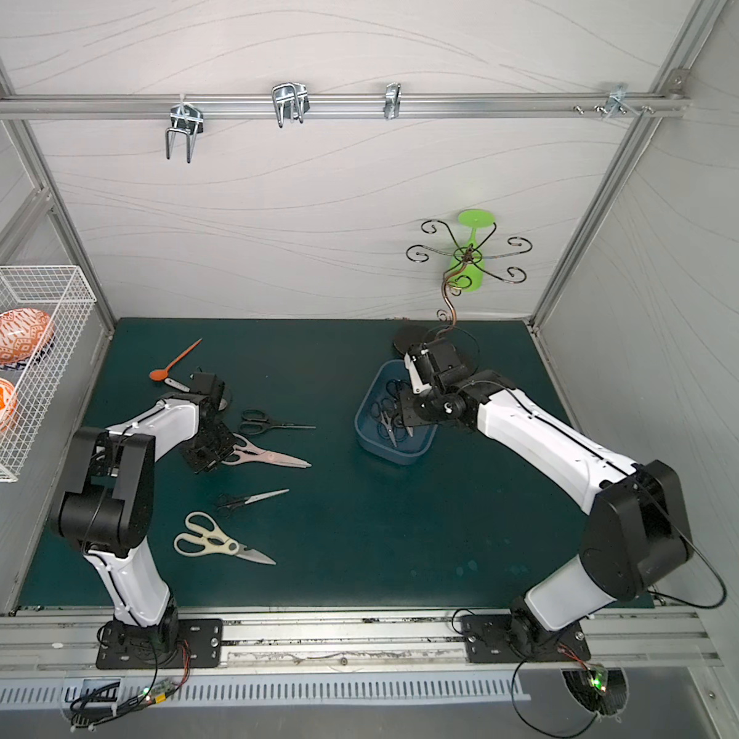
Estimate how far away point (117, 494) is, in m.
0.496
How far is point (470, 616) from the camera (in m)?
0.758
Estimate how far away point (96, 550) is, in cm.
52.3
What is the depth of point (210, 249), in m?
1.086
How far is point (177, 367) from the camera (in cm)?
113.8
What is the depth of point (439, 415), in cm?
71.4
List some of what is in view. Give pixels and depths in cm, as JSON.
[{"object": "large black handled scissors", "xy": [254, 422], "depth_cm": 103.0}, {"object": "small black scissors front", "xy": [226, 505], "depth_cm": 90.5}, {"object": "aluminium base rail", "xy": [5, 643], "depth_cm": 76.3}, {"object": "copper hook stand rod", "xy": [461, 273], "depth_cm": 95.3}, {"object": "cream kitchen scissors", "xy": [206, 536], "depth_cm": 86.1}, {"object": "orange wooden spoon", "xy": [162, 374], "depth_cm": 111.7}]
